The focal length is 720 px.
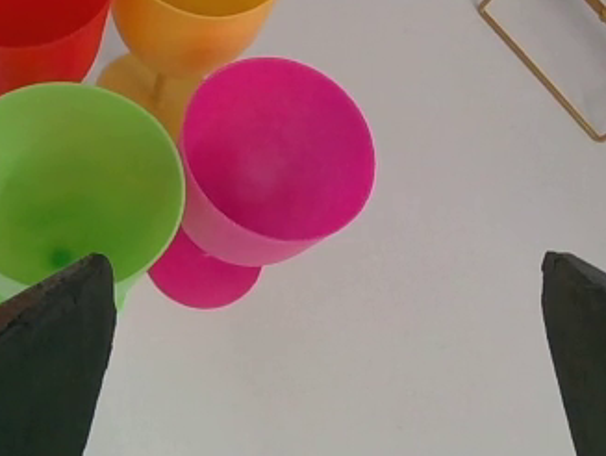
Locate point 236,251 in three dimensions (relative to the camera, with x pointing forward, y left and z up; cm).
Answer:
(31.2, 2.8, -1.0)

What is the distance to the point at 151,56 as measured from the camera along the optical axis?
0.347 m

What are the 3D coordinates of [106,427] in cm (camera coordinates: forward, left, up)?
(40.3, 10.6, -10.8)

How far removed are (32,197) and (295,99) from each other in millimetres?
129

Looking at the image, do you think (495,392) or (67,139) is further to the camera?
(495,392)

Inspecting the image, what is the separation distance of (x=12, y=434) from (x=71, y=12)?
272 millimetres

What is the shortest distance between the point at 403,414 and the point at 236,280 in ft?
0.440

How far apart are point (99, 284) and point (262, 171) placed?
0.235m

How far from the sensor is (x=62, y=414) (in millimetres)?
124

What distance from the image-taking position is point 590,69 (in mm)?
601

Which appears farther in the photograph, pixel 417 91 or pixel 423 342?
pixel 417 91

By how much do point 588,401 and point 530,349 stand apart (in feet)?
1.304

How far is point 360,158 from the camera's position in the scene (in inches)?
12.48

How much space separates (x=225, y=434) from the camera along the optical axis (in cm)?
42.1

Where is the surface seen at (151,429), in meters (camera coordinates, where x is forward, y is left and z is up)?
(0.410, 0.084, -0.111)

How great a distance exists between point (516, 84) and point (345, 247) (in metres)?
0.212

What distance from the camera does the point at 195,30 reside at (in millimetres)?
314

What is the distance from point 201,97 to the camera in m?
0.305

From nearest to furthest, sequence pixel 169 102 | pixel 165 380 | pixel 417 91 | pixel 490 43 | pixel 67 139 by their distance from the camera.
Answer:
pixel 67 139, pixel 165 380, pixel 169 102, pixel 417 91, pixel 490 43

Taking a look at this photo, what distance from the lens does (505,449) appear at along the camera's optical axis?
0.474 metres

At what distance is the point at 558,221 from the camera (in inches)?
21.36

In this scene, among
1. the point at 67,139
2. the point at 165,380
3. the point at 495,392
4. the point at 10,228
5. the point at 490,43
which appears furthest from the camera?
the point at 490,43

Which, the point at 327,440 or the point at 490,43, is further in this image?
the point at 490,43
